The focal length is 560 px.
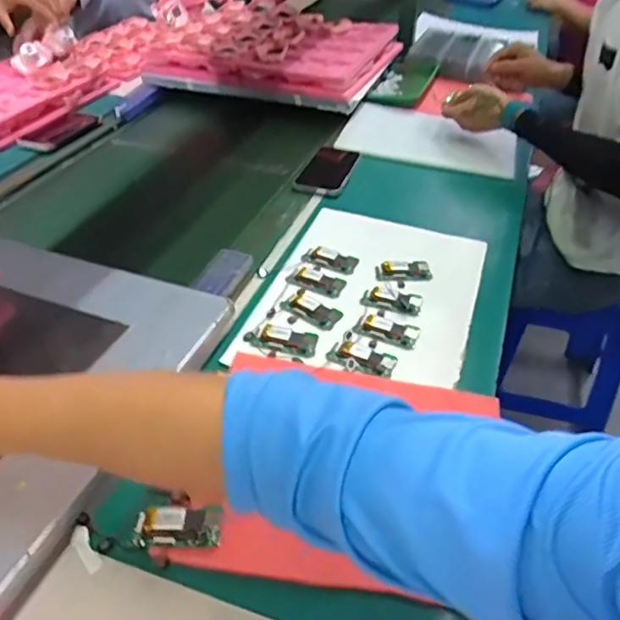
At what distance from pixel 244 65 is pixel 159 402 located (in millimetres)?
939

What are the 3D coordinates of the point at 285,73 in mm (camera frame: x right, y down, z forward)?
(-48, -472, 1125)

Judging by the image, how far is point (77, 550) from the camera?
1.474ft

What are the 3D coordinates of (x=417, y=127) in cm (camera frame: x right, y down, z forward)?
(20.0, -34.2, 105.5)

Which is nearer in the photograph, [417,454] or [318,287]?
[417,454]

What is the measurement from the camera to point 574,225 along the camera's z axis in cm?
104.9

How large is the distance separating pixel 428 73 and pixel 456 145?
0.270 m

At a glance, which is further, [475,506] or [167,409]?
[167,409]

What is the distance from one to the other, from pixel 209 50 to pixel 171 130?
0.658 feet

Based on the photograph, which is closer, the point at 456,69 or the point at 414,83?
the point at 414,83

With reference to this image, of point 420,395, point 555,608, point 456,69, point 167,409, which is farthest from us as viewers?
point 456,69

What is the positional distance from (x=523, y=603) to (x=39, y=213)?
0.883m

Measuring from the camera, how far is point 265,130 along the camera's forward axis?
1091mm

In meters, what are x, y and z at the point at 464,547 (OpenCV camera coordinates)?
(0.074, 0.114, 0.271)

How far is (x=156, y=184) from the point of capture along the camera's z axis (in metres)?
0.968

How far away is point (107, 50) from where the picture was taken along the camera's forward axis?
1.347 m

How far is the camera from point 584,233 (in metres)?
1.043

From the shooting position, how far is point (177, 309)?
0.604 metres

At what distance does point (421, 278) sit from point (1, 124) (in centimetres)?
79.1

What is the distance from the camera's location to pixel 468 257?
758 mm

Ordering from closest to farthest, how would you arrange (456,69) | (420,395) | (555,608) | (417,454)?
(555,608)
(417,454)
(420,395)
(456,69)

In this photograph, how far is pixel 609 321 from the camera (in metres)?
1.195

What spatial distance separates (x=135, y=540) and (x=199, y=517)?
52 millimetres
